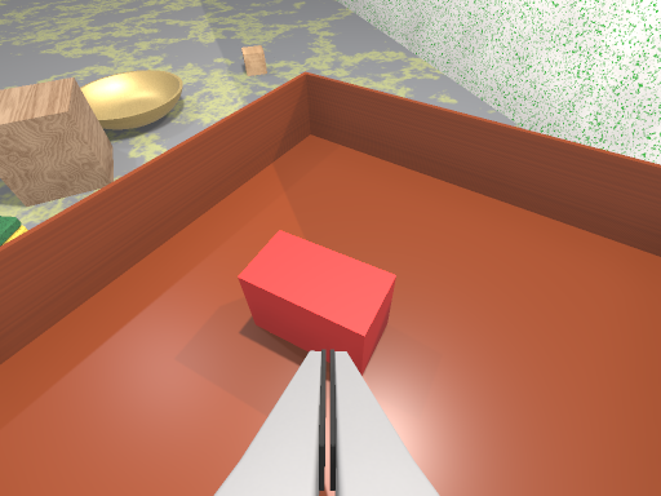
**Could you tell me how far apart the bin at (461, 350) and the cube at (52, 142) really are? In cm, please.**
29.6 centimeters

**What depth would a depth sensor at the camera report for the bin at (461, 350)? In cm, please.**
17.5 centimeters

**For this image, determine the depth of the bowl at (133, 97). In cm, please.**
37.4 centimeters

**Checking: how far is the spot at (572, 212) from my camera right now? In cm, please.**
22.5 centimeters

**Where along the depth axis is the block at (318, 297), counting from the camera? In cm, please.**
14.8 centimeters

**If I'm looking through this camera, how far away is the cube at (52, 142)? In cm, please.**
24.2 centimeters

